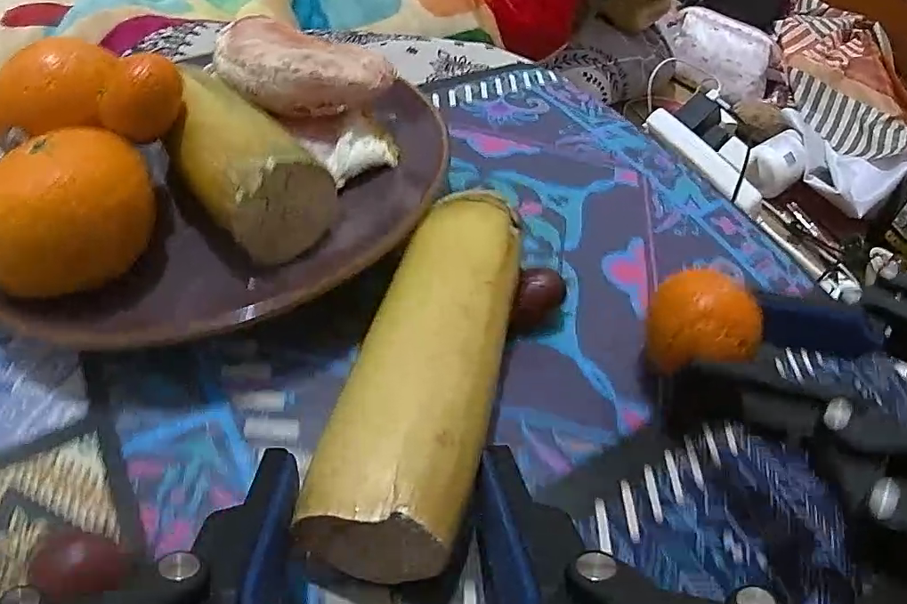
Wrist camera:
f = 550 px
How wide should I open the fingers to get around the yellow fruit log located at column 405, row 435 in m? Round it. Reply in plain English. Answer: Close to 0.03 metres.
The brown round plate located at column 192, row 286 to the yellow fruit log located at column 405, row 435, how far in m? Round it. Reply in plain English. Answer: It's about 0.09 metres.
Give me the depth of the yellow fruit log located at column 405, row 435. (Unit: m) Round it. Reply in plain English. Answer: 0.10 metres or so.
